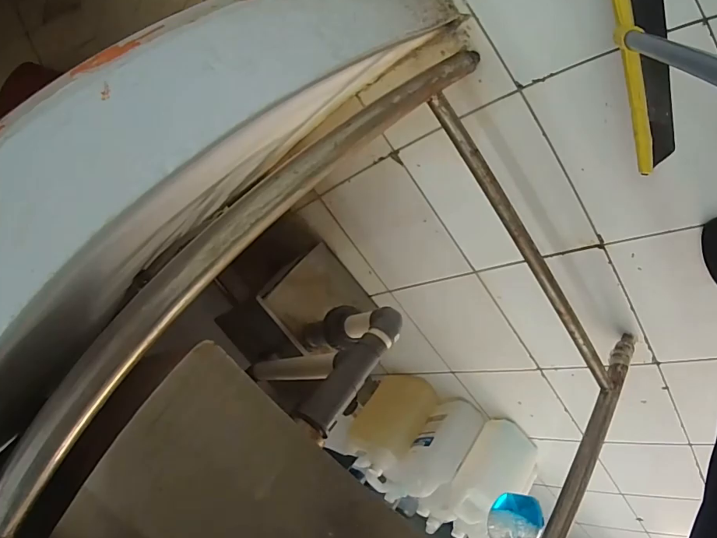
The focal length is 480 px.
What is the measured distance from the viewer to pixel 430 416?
1.322 meters

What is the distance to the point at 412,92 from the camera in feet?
1.799

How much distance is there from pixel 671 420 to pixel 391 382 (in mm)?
838

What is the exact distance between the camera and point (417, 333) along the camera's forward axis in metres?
1.258

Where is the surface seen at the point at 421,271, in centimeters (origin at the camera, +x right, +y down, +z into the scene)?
(14.0, 0.6, 105.7)

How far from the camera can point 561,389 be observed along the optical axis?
104.1cm

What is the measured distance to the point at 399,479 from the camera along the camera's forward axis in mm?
1311

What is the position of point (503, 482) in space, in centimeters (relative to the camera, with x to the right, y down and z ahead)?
(38.3, 59.7, 119.1)

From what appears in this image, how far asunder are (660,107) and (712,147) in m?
0.110

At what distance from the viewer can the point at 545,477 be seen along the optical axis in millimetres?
1339

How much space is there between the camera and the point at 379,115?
0.514 metres

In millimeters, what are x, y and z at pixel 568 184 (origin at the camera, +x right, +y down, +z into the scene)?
(325, -141, 698)

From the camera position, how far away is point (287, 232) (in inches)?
51.53

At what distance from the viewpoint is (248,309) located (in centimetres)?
146.5
